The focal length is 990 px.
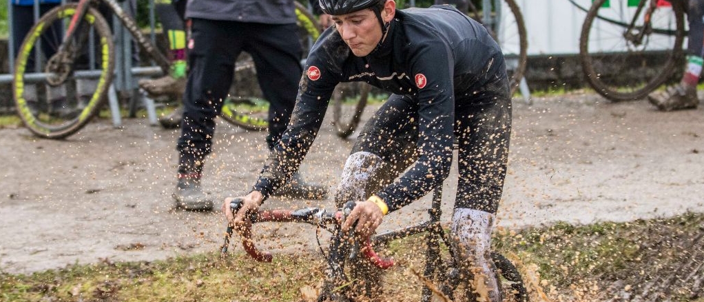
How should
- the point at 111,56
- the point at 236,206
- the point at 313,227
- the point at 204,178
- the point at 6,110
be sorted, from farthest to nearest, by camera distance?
the point at 6,110, the point at 111,56, the point at 204,178, the point at 313,227, the point at 236,206

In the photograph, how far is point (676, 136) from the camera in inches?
319

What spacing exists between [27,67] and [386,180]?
5588 mm

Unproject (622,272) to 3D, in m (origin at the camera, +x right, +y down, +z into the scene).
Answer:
(1.42, 0.64, 5.21)

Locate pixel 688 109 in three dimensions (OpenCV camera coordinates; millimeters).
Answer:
(3109, -378, 9134)

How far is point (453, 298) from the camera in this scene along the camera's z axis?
14.1 feet

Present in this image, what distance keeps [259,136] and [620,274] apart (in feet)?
13.9

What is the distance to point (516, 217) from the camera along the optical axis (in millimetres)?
5874

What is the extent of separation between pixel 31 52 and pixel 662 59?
5923 millimetres

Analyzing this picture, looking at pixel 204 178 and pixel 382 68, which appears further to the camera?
pixel 204 178

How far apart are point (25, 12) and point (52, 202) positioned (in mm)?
3261

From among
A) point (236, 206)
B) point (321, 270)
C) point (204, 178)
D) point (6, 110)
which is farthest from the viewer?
point (6, 110)

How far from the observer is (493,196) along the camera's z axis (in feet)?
14.0

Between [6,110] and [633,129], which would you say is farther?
[6,110]

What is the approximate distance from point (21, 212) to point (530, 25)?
5520 mm

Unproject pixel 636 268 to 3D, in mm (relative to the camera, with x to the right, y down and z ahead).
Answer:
(1503, 621, 5240)

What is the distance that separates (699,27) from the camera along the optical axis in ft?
28.8

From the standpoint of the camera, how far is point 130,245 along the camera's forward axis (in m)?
5.47

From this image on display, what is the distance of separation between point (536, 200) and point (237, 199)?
2.94 m

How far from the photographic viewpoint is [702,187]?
650 cm

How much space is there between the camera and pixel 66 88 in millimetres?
9777

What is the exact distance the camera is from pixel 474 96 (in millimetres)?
4323

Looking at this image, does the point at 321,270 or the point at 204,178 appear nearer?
the point at 321,270
